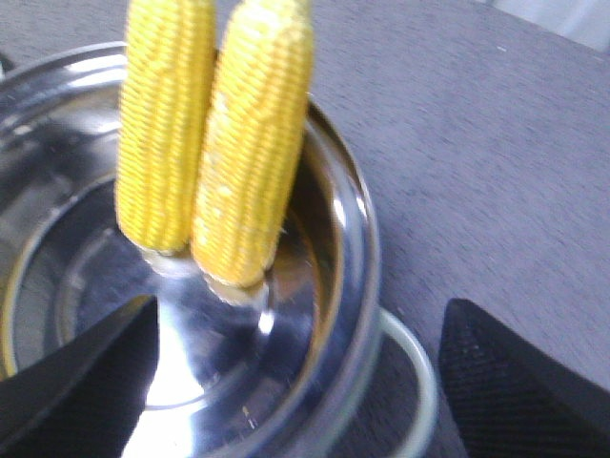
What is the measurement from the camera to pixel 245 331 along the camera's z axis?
0.978 ft

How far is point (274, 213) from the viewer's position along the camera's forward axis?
0.25m

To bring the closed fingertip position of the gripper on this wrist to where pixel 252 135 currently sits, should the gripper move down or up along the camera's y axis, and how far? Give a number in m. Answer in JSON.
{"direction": "up", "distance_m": 0.065}

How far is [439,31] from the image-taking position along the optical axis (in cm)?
47.1

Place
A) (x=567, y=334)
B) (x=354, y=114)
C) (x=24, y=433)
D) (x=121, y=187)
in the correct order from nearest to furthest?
(x=24, y=433) → (x=121, y=187) → (x=567, y=334) → (x=354, y=114)

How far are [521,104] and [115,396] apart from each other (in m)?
0.43

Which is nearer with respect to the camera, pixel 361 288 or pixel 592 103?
pixel 361 288

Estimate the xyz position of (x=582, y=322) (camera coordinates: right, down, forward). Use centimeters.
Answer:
(19.7, 7.7, 33.9)

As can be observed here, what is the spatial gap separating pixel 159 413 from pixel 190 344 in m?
0.04

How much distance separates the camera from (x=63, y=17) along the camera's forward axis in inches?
18.37

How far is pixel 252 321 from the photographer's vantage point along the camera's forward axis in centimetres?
29.9

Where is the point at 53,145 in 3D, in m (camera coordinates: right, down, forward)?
(-0.148, -0.040, 0.281)

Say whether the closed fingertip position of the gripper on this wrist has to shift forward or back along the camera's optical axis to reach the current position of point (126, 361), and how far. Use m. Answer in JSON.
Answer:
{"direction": "back", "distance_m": 0.022}

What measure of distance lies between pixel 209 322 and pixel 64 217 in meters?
0.12

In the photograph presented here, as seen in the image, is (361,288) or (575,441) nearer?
(575,441)

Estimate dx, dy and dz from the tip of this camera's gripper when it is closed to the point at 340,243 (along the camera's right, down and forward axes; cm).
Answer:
(1.7, -1.6, 10.7)

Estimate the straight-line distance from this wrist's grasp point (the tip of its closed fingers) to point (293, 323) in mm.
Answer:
167

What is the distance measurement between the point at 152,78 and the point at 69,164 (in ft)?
0.35

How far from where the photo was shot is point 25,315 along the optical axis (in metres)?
0.29

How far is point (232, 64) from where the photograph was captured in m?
0.21

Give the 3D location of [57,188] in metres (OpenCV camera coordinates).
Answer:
(-0.155, -0.016, 0.299)

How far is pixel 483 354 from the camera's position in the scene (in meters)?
0.10

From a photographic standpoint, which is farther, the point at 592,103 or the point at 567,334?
the point at 592,103

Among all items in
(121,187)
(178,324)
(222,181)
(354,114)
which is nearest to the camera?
(222,181)

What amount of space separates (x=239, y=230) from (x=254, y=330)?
3.21 inches

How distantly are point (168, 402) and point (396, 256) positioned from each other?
0.615 ft

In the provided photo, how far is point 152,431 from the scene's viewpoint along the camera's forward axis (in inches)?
9.81
